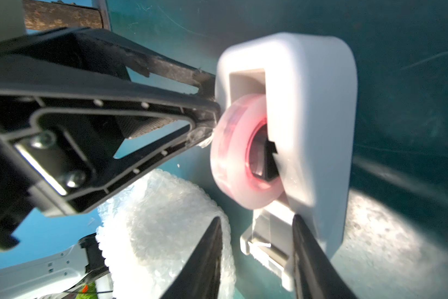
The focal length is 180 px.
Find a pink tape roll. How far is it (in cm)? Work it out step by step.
Position in the image: (244, 118)
Endpoints: (232, 103), (253, 209)
Apparent span = sqrt((253 - 232)^2 + (209 - 103)^2) = 108 px
Real span ≈ 4.6 cm
Distance = focal length * real span / apparent span = 180 * 4.6 / 108 = 7.7 cm
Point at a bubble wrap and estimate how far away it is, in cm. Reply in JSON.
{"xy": [157, 218], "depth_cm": 17.7}
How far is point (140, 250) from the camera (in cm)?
15.3
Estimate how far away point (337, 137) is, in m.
0.084
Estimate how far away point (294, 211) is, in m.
0.091
